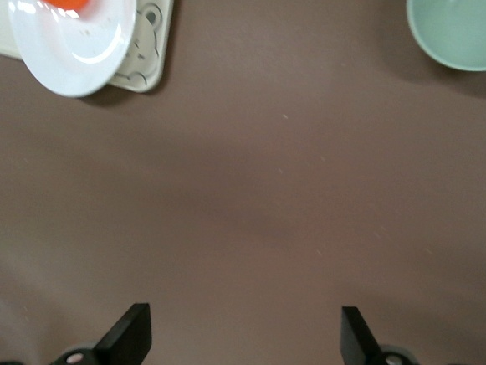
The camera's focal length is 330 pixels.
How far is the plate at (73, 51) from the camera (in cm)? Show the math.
Real span: about 12.6 cm
Opposite edges: (71, 11), (71, 96)
Span in the image = 96 - 11 = 85 px
Depth = focal length * real span / span in the image = 330 * 12.6 / 85 = 48.9 cm
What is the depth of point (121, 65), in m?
0.445
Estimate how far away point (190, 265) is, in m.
0.458
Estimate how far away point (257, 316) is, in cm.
43.2
